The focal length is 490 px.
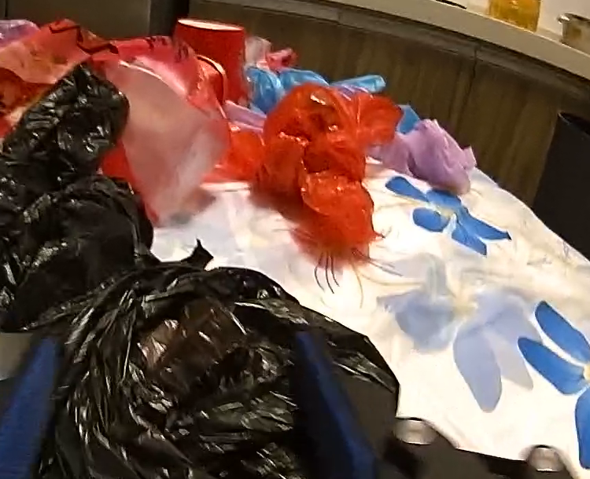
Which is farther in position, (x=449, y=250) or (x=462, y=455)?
(x=449, y=250)

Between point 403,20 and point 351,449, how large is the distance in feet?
3.089

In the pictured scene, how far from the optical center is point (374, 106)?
1.028 ft

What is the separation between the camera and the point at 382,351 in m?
0.195

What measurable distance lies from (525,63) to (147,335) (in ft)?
3.269

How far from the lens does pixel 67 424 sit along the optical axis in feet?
0.296

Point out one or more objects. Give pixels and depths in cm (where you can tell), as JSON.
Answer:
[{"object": "crumpled black plastic bag", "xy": [182, 414], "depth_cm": 10.1}, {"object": "red paper cup", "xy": [209, 43], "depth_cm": 31.6}, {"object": "clear-pink bag", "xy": [174, 137]}]

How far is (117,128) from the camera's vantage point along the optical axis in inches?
7.12

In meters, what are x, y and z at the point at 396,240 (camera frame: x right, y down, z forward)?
(0.058, 0.001, 0.270)

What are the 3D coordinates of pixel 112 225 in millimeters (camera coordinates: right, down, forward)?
(-63, -5, 156)

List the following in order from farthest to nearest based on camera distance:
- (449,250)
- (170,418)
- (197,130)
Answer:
(449,250) → (197,130) → (170,418)

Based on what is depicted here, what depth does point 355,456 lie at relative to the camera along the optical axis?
0.244ft

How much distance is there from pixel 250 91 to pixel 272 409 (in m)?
0.287

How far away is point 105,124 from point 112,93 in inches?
0.50

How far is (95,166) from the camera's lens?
0.552 ft

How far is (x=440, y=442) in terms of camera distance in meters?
0.077

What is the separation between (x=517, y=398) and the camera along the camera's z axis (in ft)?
0.644

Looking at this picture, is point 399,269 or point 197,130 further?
point 399,269
